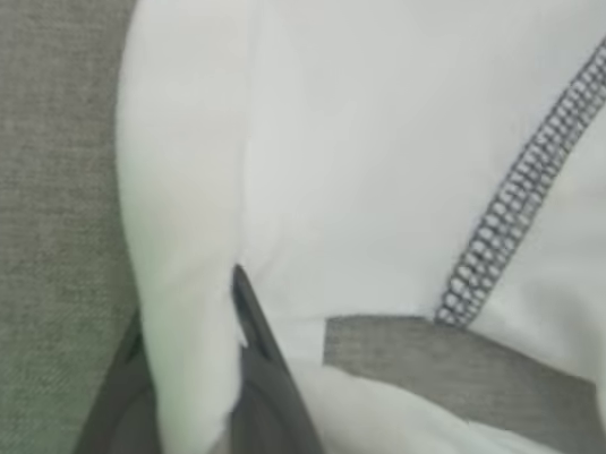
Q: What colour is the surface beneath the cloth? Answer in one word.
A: Grey
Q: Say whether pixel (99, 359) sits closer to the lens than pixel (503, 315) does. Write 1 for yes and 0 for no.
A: 1
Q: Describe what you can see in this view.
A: A white piece of fabric, which looks like part of a garment, lies over a grey woven-looking surface. A dark, net-like line of stitching runs along a seam on the right. At the lower left, the dark tips of my gripper are on either side of a fold of the fabric.
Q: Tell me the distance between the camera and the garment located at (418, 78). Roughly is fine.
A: approximately 13 centimetres
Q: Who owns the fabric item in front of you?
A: I can't tell from the photo who owns it.
